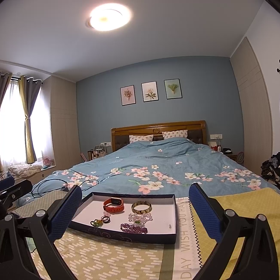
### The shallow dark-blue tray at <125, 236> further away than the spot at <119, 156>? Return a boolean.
false

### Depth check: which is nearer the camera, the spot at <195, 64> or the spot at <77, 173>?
the spot at <77, 173>

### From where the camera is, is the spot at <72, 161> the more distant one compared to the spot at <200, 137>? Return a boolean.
true

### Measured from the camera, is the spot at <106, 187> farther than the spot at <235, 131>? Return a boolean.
false

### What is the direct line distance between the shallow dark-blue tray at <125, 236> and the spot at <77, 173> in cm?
108 cm

